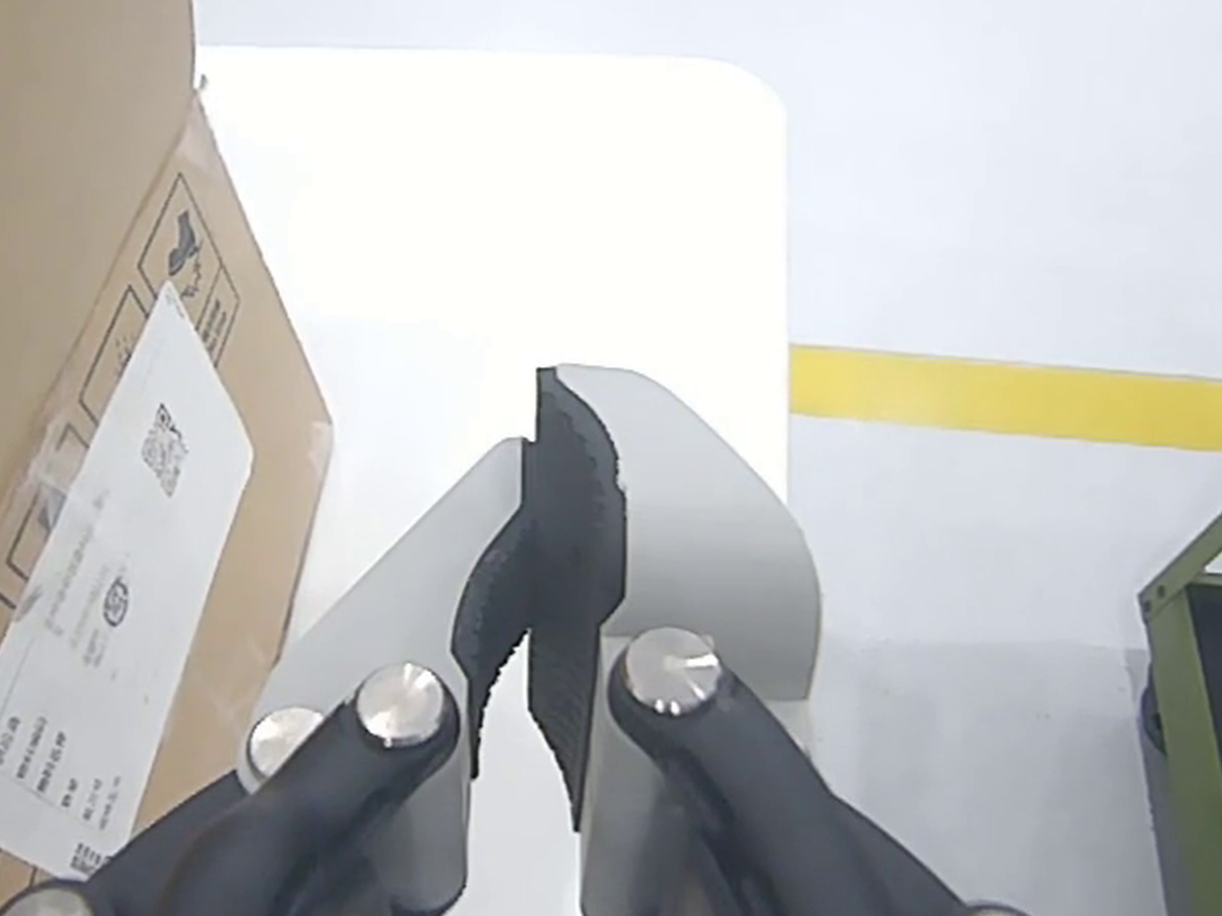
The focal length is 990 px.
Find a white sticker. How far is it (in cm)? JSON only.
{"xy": [66, 719], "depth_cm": 21.4}
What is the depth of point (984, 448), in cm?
107.5
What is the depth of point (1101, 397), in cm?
110.2
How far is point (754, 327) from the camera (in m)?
0.397
